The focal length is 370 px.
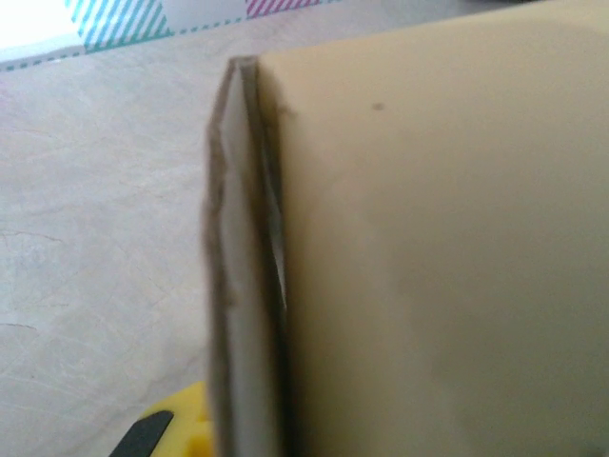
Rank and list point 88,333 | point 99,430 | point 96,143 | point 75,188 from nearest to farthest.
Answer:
point 99,430, point 88,333, point 75,188, point 96,143

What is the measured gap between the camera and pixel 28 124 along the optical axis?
291mm

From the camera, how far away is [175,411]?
6.4cm

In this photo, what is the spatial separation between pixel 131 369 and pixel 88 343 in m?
0.03

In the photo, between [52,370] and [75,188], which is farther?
[75,188]

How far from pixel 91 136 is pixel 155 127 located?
0.05 m

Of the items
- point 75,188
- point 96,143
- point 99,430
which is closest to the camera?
point 99,430

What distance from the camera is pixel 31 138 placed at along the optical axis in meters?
0.28

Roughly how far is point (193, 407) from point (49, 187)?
0.787ft

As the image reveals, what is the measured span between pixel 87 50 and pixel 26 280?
0.946ft

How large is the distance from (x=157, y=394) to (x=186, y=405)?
11.2cm

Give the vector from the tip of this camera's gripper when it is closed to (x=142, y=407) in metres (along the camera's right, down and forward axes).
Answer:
(-0.068, 0.041, 0.066)

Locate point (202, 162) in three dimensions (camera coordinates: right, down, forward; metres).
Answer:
(-0.066, -0.046, 0.254)

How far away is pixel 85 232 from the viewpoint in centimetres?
22.1

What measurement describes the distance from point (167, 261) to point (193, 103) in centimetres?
15.2

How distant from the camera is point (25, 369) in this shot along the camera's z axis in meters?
0.17

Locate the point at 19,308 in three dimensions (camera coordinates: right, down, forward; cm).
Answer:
(-14.4, 4.1, 19.1)

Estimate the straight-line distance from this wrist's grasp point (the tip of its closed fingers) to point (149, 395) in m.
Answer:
0.10

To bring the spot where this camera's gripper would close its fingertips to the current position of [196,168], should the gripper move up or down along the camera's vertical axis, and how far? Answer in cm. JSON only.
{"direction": "up", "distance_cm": 7.6}

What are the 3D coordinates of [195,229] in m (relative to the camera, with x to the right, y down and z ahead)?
(-0.060, 0.000, 0.218)

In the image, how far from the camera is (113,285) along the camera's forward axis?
0.648ft

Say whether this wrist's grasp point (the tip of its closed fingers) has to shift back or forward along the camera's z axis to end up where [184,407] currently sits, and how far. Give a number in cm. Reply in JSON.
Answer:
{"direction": "back", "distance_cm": 2.7}

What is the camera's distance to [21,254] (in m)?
0.21

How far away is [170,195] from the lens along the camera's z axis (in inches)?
9.30

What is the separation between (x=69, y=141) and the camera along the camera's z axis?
0.902 ft

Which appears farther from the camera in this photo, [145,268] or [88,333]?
[145,268]

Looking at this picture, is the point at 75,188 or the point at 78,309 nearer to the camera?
the point at 78,309
